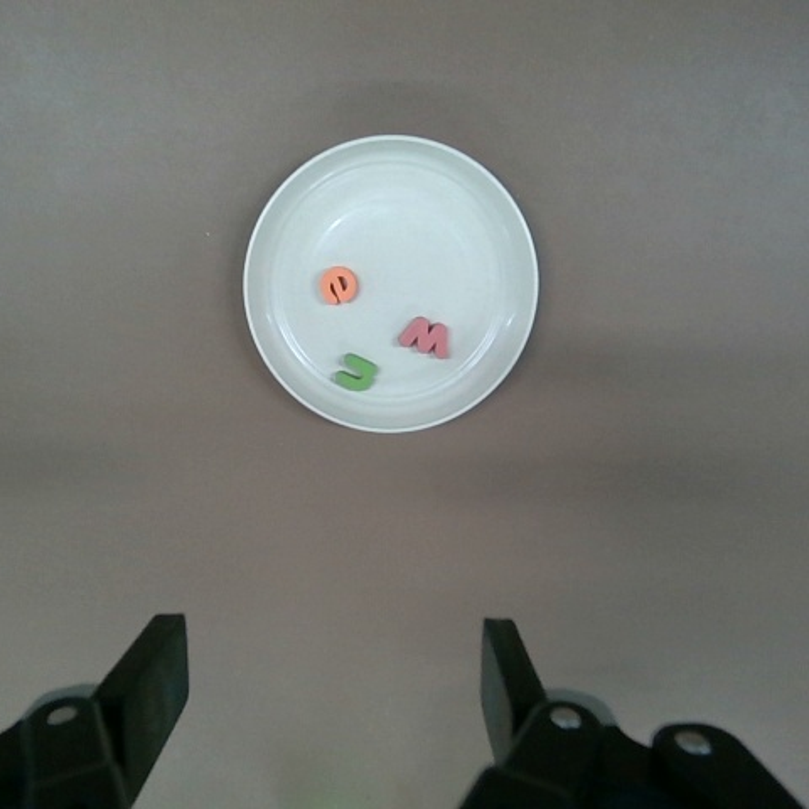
you're the gripper. is the plate at x=401, y=209 less than 140 mm from your fingertips? True or false?

False

